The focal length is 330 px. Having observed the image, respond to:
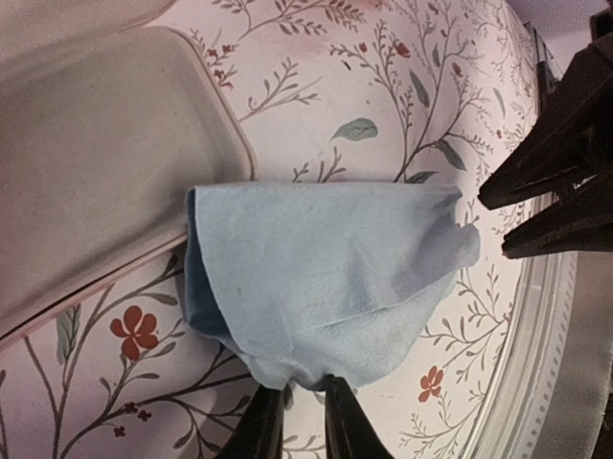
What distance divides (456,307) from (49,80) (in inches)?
7.80

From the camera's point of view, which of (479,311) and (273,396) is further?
(479,311)

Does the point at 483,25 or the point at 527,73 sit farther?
the point at 527,73

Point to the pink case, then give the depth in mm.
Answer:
[96,143], 84 mm

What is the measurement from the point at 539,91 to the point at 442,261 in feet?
1.03

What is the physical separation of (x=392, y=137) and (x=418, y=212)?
1.50 inches

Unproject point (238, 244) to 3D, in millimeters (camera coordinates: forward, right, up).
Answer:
(87, -18, -5)

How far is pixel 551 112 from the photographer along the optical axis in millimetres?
96

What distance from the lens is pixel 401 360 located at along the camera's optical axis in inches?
4.70

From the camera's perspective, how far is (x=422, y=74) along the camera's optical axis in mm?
169

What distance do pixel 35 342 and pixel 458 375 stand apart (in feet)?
0.60

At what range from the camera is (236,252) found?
0.286 feet

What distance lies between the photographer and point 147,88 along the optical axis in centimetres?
9.3

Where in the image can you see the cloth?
(326,277)

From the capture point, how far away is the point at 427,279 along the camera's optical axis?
0.414 ft

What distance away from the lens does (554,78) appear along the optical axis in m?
0.32

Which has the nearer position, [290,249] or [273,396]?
[273,396]

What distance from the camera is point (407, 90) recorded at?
159 mm

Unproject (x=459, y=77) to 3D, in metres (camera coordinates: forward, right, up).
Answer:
(0.190, 0.106, 0.100)
